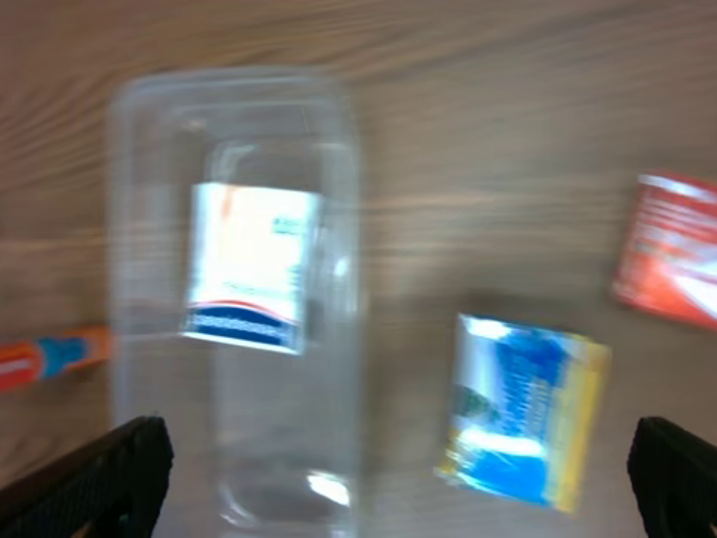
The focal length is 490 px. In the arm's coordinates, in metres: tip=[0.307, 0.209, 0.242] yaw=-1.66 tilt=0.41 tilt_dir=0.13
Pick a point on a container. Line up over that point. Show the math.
Container: at (259, 410)
Spot straight below the gripper: (429, 305)
Gap right in the picture ≈ -0.129 m
Gap up in the picture ≈ -0.083 m
Picture right, in the arm's axes = (cos(yaw), sin(yaw)) = (cos(-1.66), sin(-1.66)) = (-0.089, -0.996)
Picture up, in the arm's axes = (-sin(yaw), cos(yaw)) = (0.996, -0.089)
Move = gap right × picture right + gap up × picture up = -0.129 × (-0.089, -0.996) + (-0.083) × (0.996, -0.089) = (-0.071, 0.136) m
Target = tip + move = (0.307, 0.209) + (-0.071, 0.136) = (0.236, 0.345) m
Length of the move = √((-0.071)² + 0.136²) = 0.153 m
Lined up before moving (within 0.02 m)? 0.153 ≥ 0.02, so no
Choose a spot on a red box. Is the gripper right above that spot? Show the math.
Red box: at (701, 251)
Spot straight below the gripper: (429, 305)
Gap right in the picture ≈ 0.170 m
Gap up in the picture ≈ 0.039 m
Picture right, in the arm's axes = (cos(yaw), sin(yaw)) = (cos(-1.66), sin(-1.66)) = (-0.089, -0.996)
Picture up, in the arm's axes = (-sin(yaw), cos(yaw)) = (0.996, -0.089)
Move = gap right × picture right + gap up × picture up = 0.170 × (-0.089, -0.996) + 0.039 × (0.996, -0.089) = (0.024, -0.173) m
Target = tip + move = (0.307, 0.209) + (0.024, -0.173) = (0.331, 0.036) m
Length of the move = √(0.024² + (-0.173)²) = 0.175 m
Lined up (within 0.02 m)? 0.175 ≥ 0.02, so no
